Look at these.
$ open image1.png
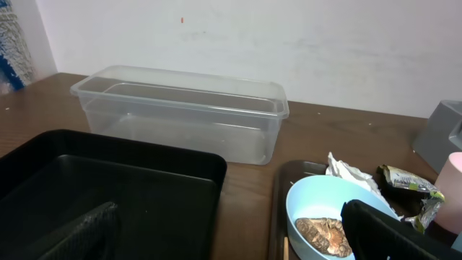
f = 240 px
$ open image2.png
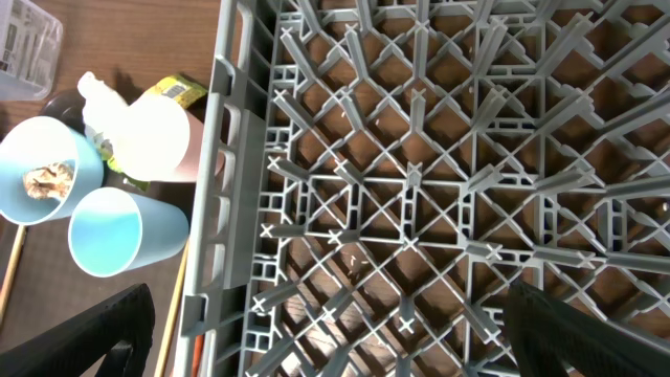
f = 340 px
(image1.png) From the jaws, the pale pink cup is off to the right as seen in the photo.
